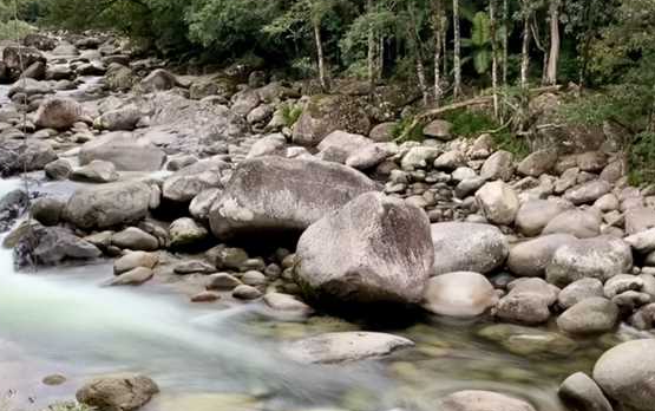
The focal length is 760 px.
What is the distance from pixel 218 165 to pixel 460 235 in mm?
6234

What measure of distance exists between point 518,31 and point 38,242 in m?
13.5

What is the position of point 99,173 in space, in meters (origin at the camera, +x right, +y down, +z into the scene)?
(-4.81, -0.68, 16.11)

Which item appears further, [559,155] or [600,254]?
[559,155]

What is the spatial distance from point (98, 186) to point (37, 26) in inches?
985

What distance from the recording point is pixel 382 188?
16089 millimetres

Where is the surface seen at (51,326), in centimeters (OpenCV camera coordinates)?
(-362, 158, 994)

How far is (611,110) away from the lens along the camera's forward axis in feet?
45.6

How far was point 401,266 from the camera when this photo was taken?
1024 cm

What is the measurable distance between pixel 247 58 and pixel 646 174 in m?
15.1

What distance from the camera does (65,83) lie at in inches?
1080

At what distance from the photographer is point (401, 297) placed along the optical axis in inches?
402

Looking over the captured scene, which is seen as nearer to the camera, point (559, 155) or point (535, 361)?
point (535, 361)

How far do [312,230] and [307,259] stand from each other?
0.46 metres

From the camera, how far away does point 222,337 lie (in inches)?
387

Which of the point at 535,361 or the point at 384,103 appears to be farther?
the point at 384,103

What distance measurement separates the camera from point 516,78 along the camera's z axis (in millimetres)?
19357

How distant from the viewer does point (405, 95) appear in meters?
20.9

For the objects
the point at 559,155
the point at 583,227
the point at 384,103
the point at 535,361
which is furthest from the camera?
the point at 384,103

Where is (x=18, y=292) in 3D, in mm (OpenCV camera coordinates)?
(-4543, 1275, 11157)

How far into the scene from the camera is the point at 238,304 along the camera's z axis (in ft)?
35.5

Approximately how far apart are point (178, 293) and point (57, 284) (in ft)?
6.32

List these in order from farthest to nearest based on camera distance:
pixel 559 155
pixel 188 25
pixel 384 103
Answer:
pixel 188 25 → pixel 384 103 → pixel 559 155
